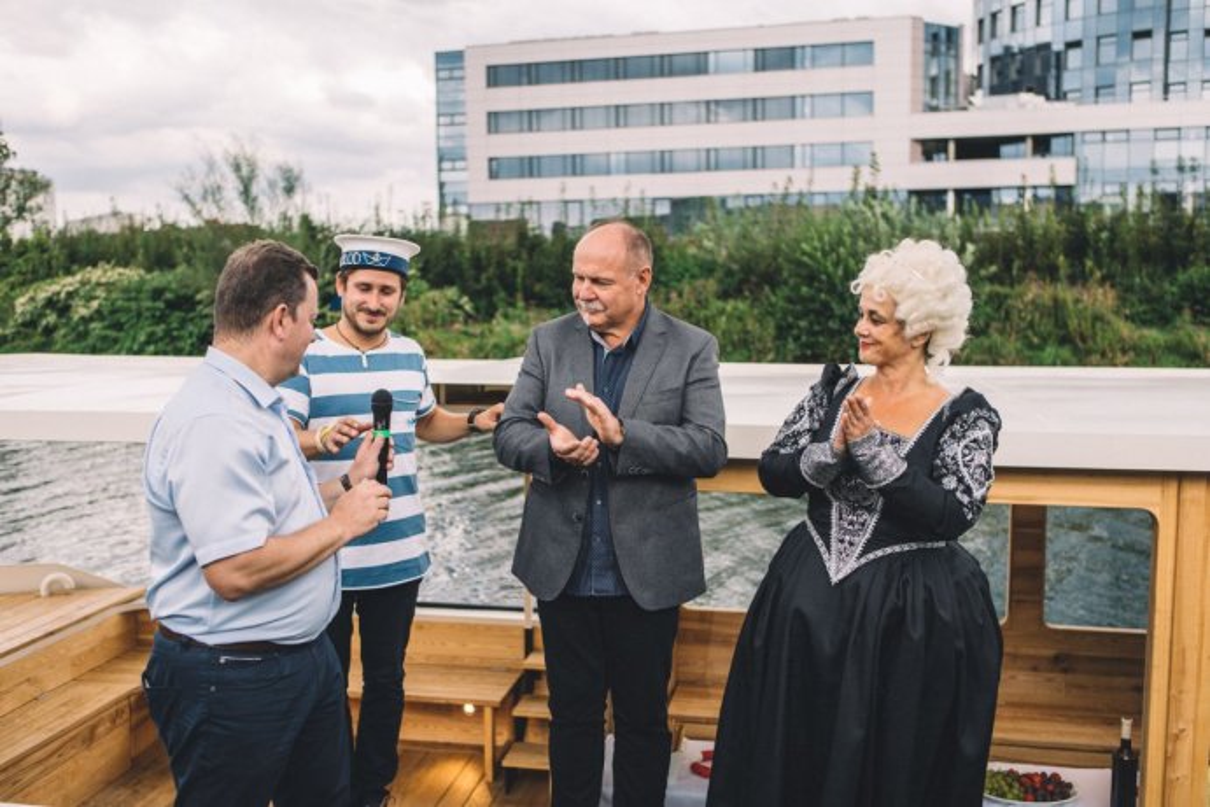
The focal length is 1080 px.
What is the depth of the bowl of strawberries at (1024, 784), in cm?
326.0
